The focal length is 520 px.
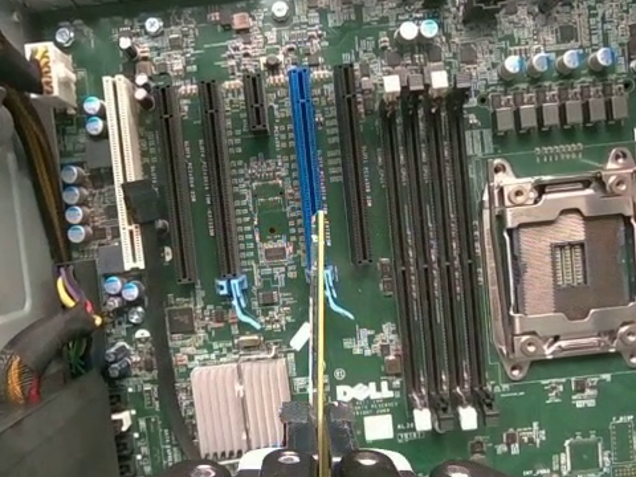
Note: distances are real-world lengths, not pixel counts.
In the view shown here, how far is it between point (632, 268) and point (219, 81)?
0.209 m

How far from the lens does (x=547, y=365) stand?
0.249 metres

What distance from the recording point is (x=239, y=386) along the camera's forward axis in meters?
0.235

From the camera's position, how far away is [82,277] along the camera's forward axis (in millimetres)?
222

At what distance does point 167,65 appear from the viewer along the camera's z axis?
0.238m

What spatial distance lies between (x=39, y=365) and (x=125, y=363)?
6.6cm

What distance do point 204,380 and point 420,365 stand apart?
3.92 inches

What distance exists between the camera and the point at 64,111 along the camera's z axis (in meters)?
0.236

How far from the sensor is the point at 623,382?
0.822 feet

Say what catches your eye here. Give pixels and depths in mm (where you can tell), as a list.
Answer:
- socket (567, 269): 247 mm
- ram (322, 367)
- motherboard (263, 195): 242 mm

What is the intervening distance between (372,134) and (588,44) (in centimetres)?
10.7

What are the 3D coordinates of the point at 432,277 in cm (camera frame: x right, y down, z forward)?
(5.2, 1.8, 24.3)

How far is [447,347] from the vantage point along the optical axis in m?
0.243

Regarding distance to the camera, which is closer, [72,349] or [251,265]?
[72,349]

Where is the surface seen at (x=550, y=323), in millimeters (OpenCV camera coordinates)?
(106, 39, 242)

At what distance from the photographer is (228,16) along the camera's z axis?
0.781 ft

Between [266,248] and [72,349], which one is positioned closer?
[72,349]
